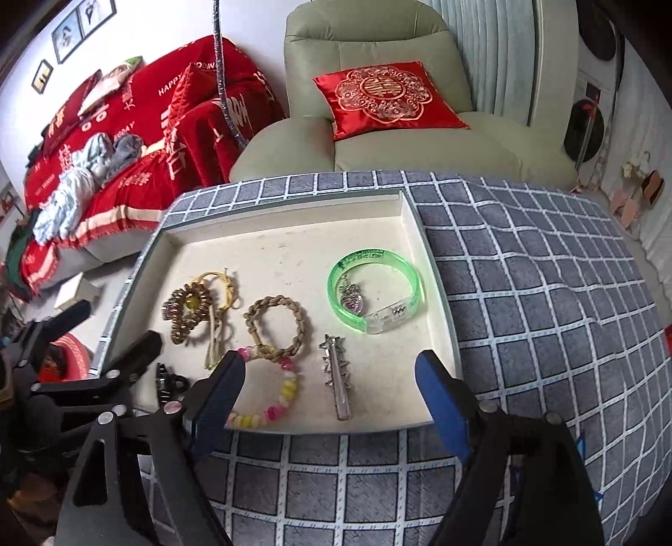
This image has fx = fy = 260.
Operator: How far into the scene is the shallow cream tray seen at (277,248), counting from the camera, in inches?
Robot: 10.2 in
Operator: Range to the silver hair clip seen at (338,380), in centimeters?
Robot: 17.1 cm
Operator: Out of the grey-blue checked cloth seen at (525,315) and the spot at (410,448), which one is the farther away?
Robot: the grey-blue checked cloth seen at (525,315)
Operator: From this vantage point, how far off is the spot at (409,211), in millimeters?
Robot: 226 mm
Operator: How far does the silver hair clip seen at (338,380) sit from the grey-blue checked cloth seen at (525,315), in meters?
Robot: 0.172 m
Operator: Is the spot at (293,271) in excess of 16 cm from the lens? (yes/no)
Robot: yes
